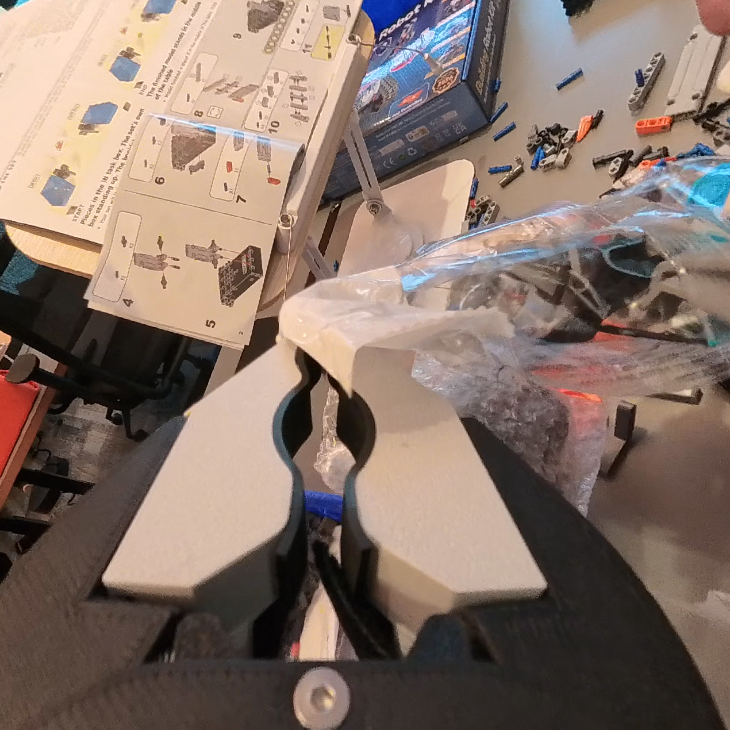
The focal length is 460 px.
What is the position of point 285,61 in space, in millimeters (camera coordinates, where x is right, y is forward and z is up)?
(-72, 409, 264)

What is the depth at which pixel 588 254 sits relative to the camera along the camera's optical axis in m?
0.162

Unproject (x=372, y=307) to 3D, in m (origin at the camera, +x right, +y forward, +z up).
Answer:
(0.001, 0.114, 0.014)

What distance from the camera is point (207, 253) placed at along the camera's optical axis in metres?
0.341

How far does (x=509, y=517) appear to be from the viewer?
2.97 inches

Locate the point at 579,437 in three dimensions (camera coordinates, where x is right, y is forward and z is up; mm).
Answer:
(89, 203, -31)

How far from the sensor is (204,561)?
64 mm

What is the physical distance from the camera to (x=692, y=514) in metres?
0.277

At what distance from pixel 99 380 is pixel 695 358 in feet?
5.142

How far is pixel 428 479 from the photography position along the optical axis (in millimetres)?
81

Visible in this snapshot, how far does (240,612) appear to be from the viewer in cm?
6.7

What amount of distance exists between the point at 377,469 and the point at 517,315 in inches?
3.73

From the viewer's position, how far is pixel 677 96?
1.280 ft

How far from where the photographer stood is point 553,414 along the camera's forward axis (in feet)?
0.632
